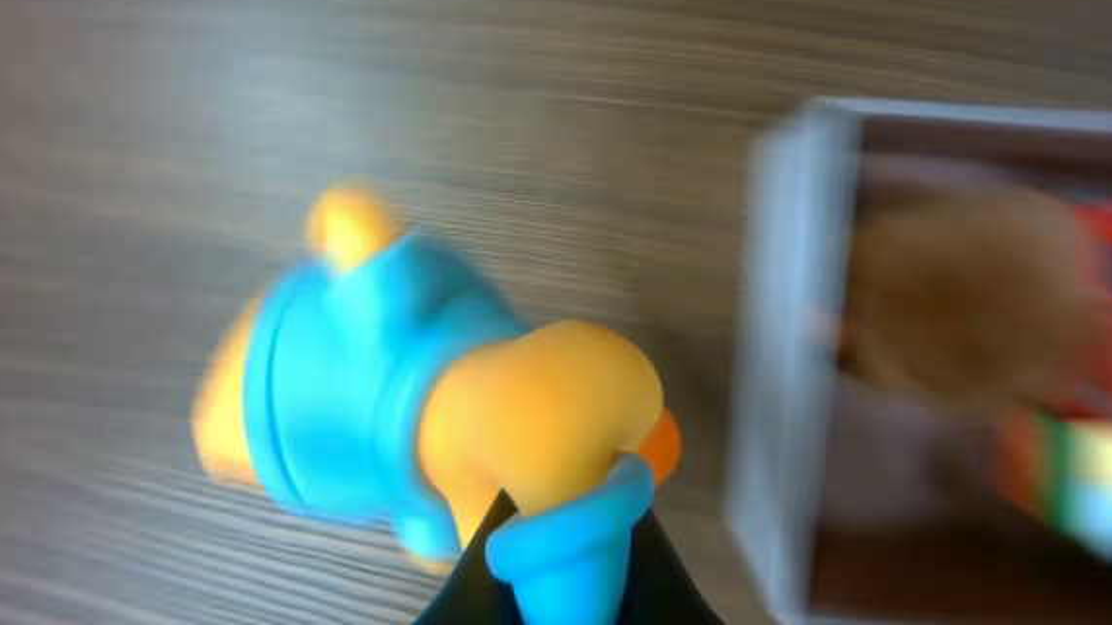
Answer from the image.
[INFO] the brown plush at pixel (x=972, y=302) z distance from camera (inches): 9.4
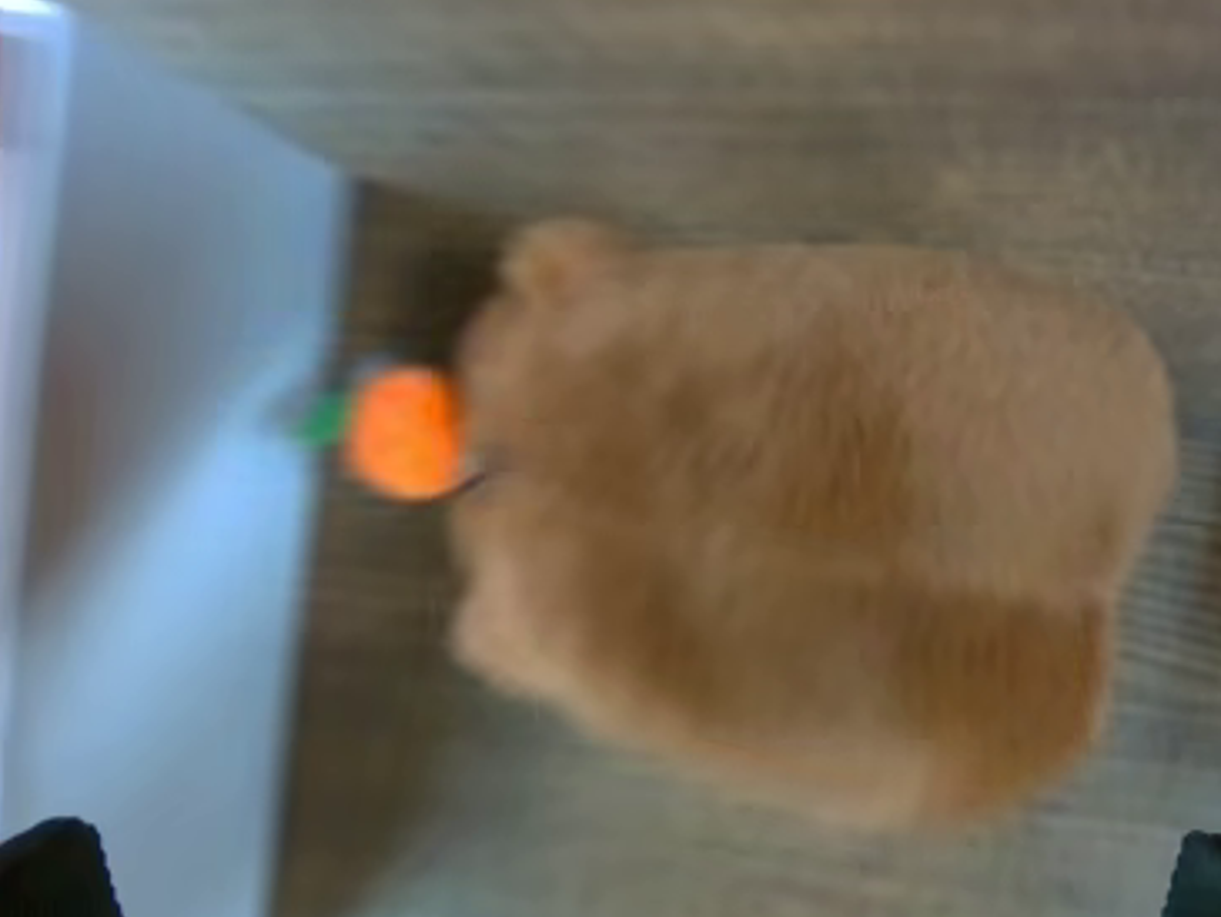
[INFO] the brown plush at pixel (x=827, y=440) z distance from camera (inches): 5.1
